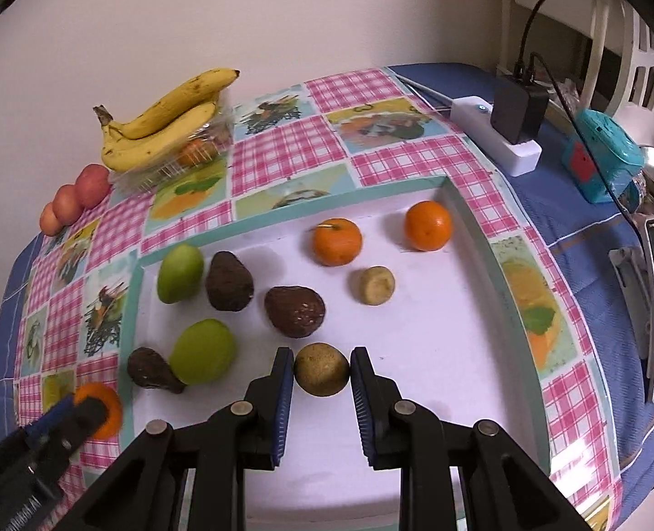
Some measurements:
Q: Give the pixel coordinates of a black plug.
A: [508, 130]
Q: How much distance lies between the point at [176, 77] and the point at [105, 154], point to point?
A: 175mm
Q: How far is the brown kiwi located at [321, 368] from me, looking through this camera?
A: 114mm
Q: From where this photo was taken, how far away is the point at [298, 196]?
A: 251mm
